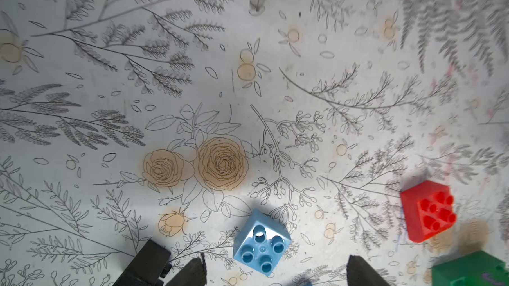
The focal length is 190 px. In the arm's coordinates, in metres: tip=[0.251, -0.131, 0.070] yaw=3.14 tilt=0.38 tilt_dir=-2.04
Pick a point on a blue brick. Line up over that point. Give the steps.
Blue brick: pixel (263, 238)
Spot straight below the gripper: (262, 225)
Offset right in the picture ≈ 0.000 m
Offset up in the picture ≈ -0.009 m
Picture right, in the arm's axes = (cos(yaw), sin(yaw)) = (cos(3.14), sin(3.14)) = (-1.000, 0.002)
Picture up, in the arm's axes = (-sin(yaw), cos(yaw)) = (-0.002, -1.000)
Move = offset right · picture right + offset up · picture up = 0.000 · (-1.000, 0.002) + (-0.009) · (-0.002, -1.000) = (0.000, 0.009) m
Target = tip + move = (0.251, -0.131) + (0.000, 0.009) = (0.251, -0.122) m
Length of the move = √(0.000² + 0.009²) = 0.009 m
Lined up already (within 0.02 m)? 0.009 < 0.02, so yes
